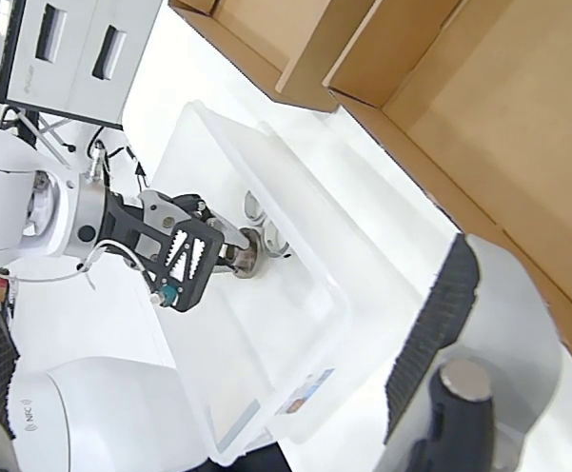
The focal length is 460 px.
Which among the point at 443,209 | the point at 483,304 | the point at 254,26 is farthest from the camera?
the point at 254,26

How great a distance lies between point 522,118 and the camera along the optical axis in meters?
0.32

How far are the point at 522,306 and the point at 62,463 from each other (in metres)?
0.49

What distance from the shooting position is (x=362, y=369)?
1.255ft

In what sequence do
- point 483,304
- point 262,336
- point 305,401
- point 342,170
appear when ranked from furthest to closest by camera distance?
point 262,336, point 342,170, point 305,401, point 483,304

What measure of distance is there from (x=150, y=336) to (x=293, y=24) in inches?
72.78

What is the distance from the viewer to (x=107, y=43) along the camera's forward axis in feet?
3.22

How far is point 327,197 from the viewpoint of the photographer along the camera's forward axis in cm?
43.9

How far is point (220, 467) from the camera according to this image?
55.9 centimetres

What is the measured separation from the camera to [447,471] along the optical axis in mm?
64

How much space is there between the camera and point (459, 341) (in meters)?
0.08

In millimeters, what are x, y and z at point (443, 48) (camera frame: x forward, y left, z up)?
(362, -117, 142)

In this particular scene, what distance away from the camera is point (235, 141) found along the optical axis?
41.9 cm

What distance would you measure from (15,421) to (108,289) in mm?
2192

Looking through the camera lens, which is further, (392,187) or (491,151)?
(392,187)

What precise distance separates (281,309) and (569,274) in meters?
0.27

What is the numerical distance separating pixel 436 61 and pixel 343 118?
100 millimetres

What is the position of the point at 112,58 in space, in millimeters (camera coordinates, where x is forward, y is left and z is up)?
(1012, 403, 404)

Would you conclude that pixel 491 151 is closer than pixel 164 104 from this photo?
Yes

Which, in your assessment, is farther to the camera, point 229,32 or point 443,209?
point 229,32

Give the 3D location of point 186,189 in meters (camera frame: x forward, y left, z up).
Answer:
(0.520, 0.121, 0.052)

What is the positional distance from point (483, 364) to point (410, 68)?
13.45 inches

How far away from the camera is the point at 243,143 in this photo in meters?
0.43
